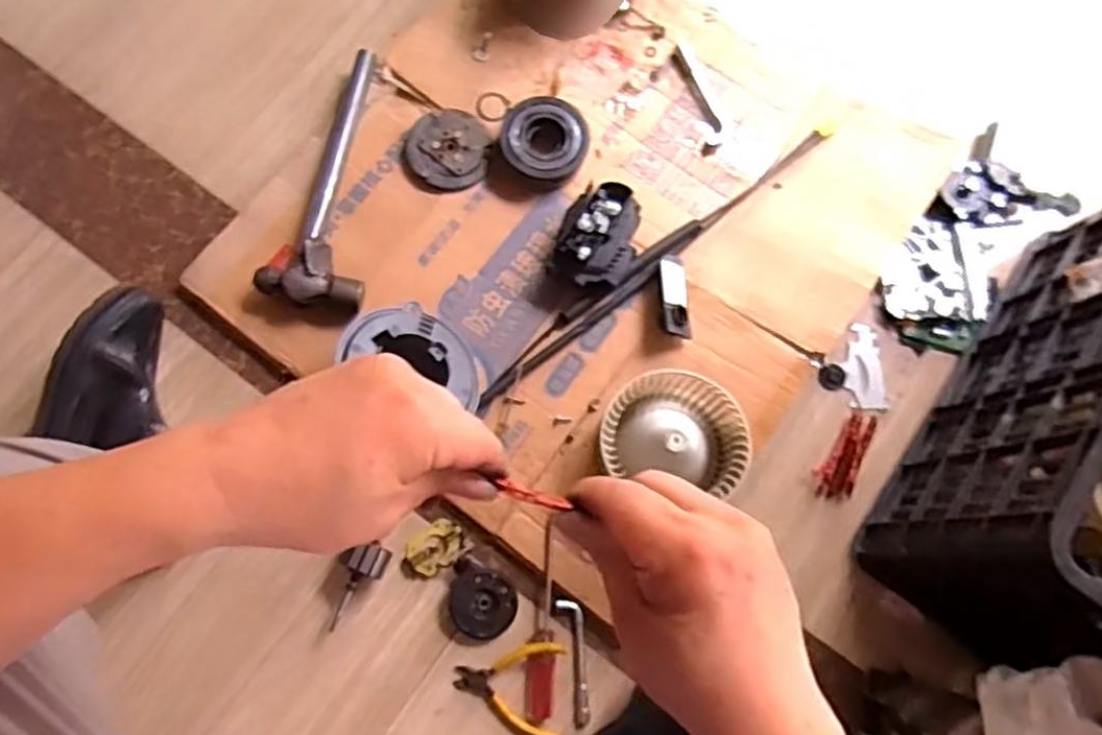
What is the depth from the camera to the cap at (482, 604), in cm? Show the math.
Edges: (482, 566), (482, 643)
Real size parallel to the image plane ≈ 7.9 cm
Size in pixels = 643 − 566 = 77 px
Focal length ≈ 740 px
Distance from the camera = focal length × real size ÷ size in pixels = 740 × 7.9 ÷ 77 = 75.9 cm
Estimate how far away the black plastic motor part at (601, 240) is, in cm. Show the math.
Edges: (603, 182), (603, 285)
Real size parallel to the image plane ≈ 11.4 cm
Size in pixels = 285 − 182 = 103 px
Distance from the camera = focal length × real size ÷ size in pixels = 740 × 11.4 ÷ 103 = 81.9 cm
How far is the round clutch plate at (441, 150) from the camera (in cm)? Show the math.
Edges: (401, 146), (491, 146)
Real size parallel to the image plane ≈ 10.7 cm
Size in pixels = 491 − 401 = 90 px
Distance from the camera = focal length × real size ÷ size in pixels = 740 × 10.7 ÷ 90 = 88.0 cm
